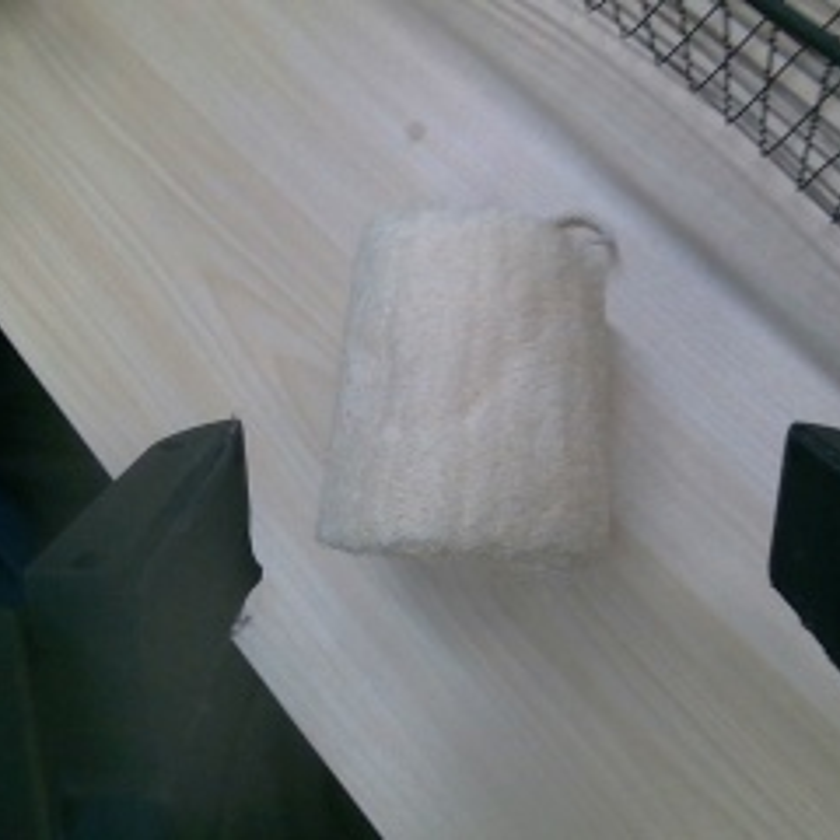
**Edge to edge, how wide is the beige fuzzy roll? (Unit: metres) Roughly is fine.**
around 0.06 m

